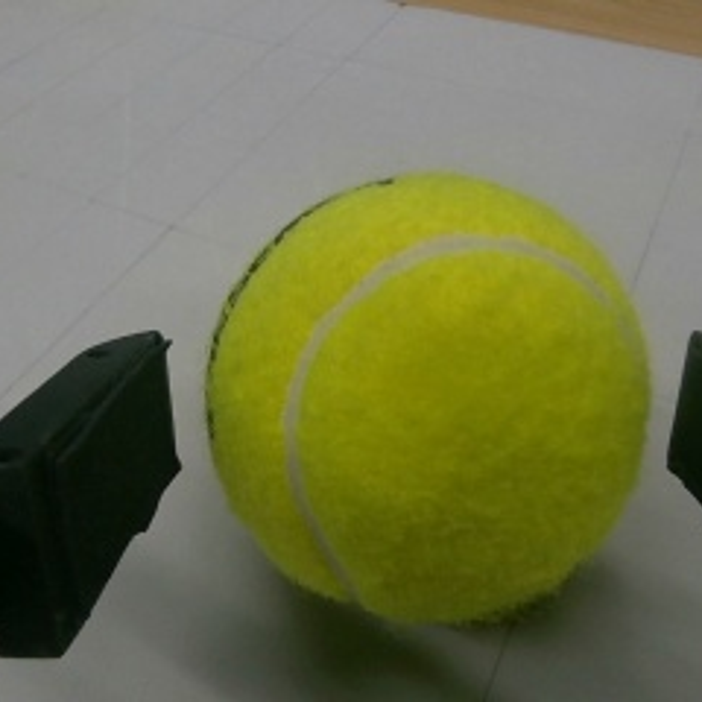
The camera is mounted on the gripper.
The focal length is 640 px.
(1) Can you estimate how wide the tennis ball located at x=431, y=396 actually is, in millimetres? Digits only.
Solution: 56
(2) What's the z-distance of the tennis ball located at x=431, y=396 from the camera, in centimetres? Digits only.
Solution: 6.9
